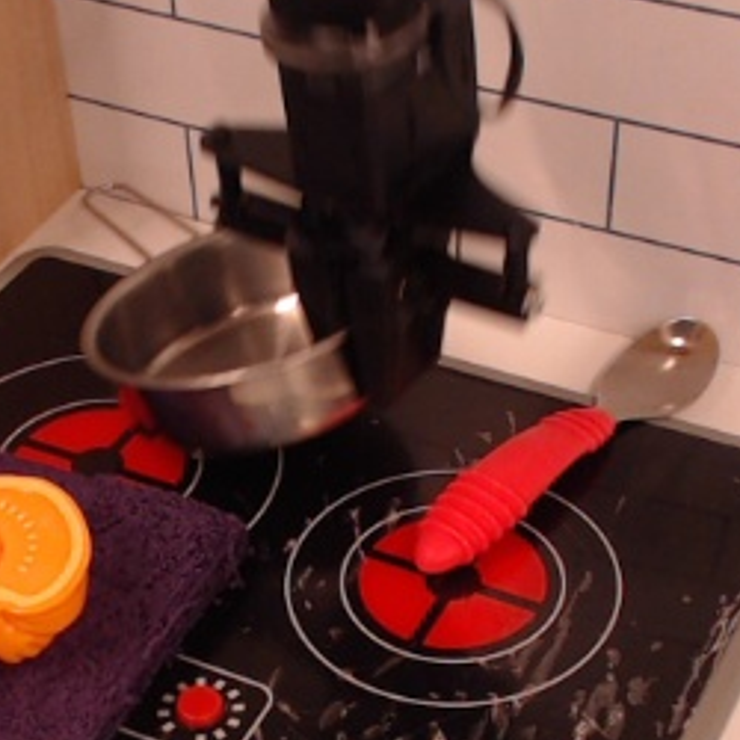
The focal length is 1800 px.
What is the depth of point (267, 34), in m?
0.425
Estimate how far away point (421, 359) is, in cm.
50.5
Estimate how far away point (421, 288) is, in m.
0.470
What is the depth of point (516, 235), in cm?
44.0
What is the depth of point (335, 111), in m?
0.436
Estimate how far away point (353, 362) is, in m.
0.507
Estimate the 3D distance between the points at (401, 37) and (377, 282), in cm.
6.7
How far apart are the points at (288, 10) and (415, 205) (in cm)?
5.8
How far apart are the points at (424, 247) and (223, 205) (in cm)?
6.7
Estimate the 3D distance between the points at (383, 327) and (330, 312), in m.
0.018
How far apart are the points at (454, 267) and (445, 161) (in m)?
0.027
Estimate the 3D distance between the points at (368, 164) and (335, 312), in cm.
5.5
